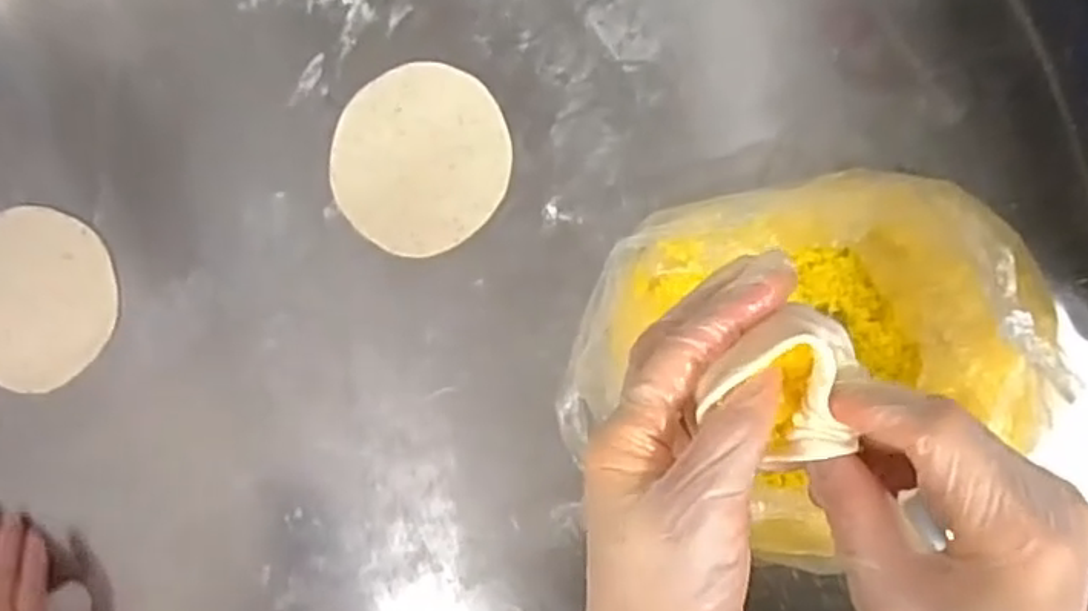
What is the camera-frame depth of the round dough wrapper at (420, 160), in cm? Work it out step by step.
Edges: (420, 62), (420, 258)
Real span across the line of sight ≈ 13.4 cm
Span in the image = 258 - 62 = 196 px
Focal length ≈ 880 px
Distance from the camera = focal length * real span / span in the image = 880 * 13.4 / 196 = 60.2 cm
